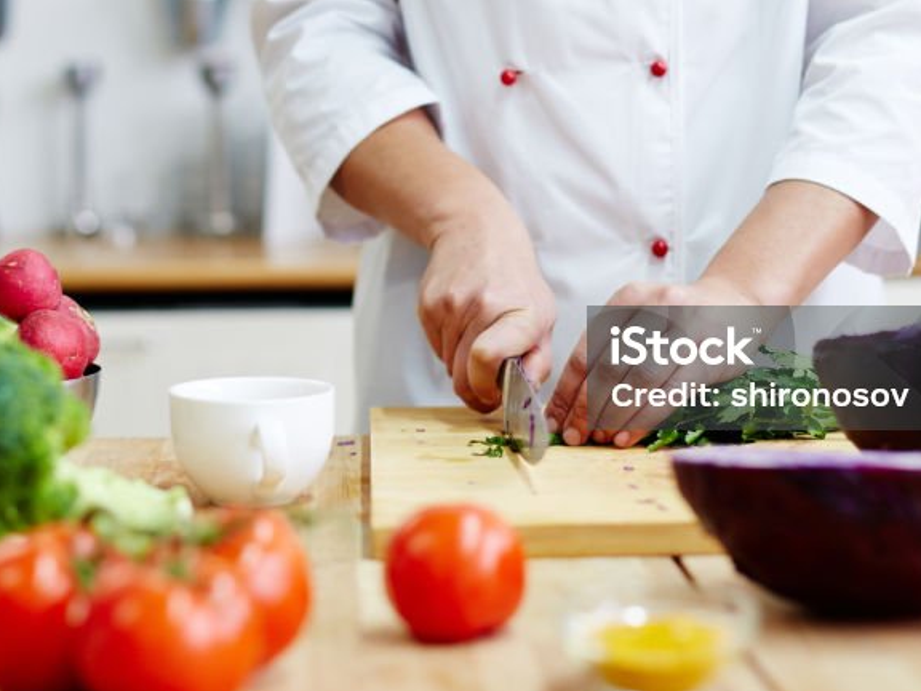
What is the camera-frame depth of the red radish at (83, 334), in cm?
108.9
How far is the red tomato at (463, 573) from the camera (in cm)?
75.4
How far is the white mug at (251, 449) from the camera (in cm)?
97.0
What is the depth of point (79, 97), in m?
2.883
